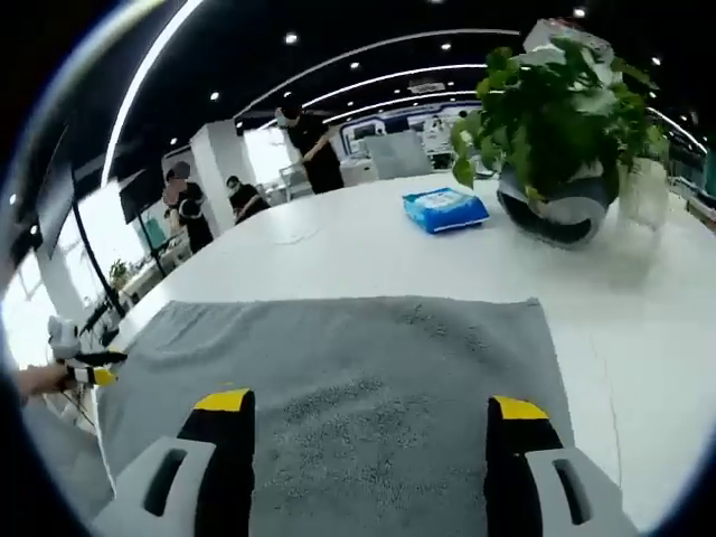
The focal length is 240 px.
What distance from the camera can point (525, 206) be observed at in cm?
27.1

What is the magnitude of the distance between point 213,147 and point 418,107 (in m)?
4.509

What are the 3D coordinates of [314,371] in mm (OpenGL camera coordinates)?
(-43, -72, -183)

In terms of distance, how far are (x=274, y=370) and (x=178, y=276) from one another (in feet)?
2.390

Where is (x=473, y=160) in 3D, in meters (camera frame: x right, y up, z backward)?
(0.191, 0.224, -0.349)

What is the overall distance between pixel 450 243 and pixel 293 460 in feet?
1.018

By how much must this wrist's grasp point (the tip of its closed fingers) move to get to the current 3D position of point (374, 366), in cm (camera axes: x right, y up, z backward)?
(-0.6, -0.7, -4.8)

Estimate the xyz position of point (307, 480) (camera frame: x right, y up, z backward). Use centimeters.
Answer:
(-3.7, -12.0, -10.5)

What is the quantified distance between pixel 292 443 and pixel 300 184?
2.869 metres

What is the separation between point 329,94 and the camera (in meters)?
3.813

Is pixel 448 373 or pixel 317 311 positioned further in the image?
pixel 317 311

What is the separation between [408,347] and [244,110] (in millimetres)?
4957

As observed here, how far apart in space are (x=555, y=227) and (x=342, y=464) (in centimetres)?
35.1

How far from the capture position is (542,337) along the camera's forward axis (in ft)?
0.483

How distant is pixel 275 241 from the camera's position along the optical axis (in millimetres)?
555

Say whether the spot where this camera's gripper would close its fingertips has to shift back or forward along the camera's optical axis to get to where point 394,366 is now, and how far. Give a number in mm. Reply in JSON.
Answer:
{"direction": "forward", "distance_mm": 43}

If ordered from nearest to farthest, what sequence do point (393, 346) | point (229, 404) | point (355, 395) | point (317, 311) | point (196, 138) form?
point (229, 404) < point (355, 395) < point (393, 346) < point (317, 311) < point (196, 138)

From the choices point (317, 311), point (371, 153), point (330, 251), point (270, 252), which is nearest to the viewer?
point (317, 311)

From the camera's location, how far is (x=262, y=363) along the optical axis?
204mm

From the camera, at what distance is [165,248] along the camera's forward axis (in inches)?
63.58

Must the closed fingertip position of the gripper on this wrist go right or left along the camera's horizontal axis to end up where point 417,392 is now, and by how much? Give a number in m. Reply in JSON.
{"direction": "right", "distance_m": 0.023}

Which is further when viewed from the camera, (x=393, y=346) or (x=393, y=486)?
(x=393, y=346)

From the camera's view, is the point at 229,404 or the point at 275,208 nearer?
the point at 229,404

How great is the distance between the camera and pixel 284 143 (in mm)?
4730

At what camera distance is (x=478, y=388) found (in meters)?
0.134

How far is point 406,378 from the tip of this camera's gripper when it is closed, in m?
0.037

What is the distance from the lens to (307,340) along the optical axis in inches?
8.58
